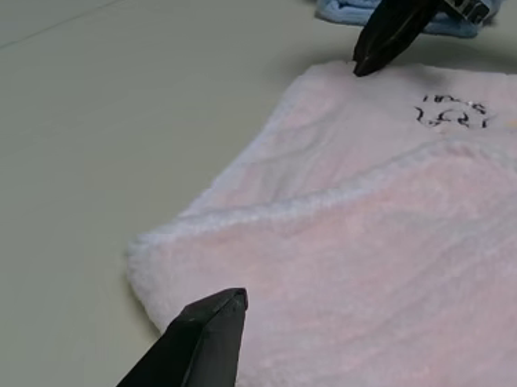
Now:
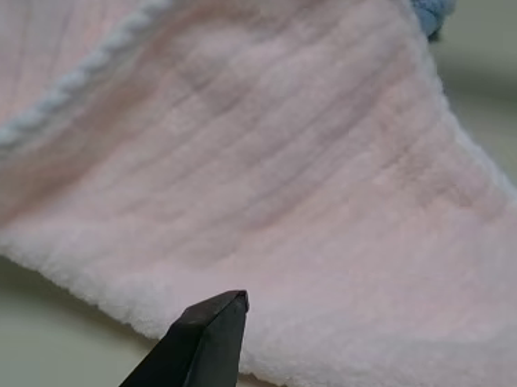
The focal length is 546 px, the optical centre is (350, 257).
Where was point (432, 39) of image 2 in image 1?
[485, 24]
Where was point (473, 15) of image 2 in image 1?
out of view
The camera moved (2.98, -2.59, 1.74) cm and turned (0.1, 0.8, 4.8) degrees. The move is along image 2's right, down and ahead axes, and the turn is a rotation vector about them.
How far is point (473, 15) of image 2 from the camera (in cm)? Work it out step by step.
In image 1: out of view, so can't triangulate
Depth ≈ 53.3 cm
